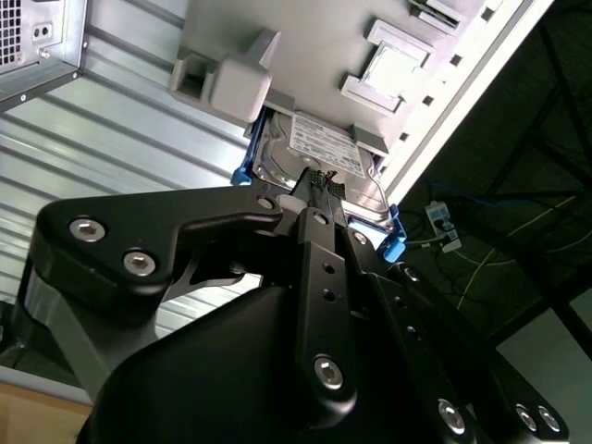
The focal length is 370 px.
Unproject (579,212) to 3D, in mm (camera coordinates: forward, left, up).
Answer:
(1312, -1034, 29)

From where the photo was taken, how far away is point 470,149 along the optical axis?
1.202 metres

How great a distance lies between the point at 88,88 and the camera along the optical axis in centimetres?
34.2

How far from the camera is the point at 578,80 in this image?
1.067m

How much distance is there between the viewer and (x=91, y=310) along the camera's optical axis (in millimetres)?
70

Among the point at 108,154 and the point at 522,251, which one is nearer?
the point at 108,154

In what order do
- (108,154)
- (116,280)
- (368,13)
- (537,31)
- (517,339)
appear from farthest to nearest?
1. (517,339)
2. (537,31)
3. (108,154)
4. (368,13)
5. (116,280)

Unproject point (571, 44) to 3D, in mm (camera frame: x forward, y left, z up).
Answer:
(1018, -778, 493)

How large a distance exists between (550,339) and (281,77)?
1667 mm

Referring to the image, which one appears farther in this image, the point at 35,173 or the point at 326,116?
the point at 35,173

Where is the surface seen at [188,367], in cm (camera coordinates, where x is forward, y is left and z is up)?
(6.1, 1.8, -2.5)

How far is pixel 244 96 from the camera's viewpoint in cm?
20.0

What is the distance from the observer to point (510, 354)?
5.316 feet

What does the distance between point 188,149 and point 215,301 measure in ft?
0.722

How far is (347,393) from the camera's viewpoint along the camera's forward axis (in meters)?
0.062

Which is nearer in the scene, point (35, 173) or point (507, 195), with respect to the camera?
point (35, 173)

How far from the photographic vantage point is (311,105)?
338 mm

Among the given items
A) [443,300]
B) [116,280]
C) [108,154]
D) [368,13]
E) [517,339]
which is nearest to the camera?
[116,280]

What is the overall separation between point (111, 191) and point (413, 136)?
329 mm

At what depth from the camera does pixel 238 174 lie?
0.214 m

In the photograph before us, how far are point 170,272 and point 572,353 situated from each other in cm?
175.8

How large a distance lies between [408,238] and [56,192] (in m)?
1.237
